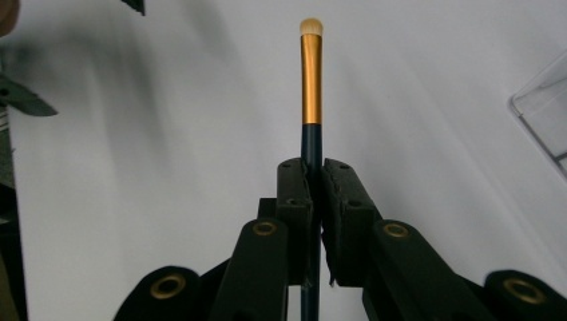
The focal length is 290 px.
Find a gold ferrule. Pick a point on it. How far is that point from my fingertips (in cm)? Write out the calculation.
Where the fingertips would meet: at (306, 177), depth ≈ 11.2 cm
Gold ferrule: at (312, 40), depth ≈ 9.1 cm
Forward = object depth − fingertip depth = 9.1 − 11.2 = -2.1 cm
Right of the fingertips ≈ 0.0 cm
Down from the fingertips ≈ -4.4 cm
Straight-line distance = √(forward² + right² + down²) = √((-2.1)² + 0.0² + (-4.4)²) = 4.9 cm
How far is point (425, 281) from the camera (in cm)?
5.2
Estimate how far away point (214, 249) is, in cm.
17.4
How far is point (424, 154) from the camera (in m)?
0.173
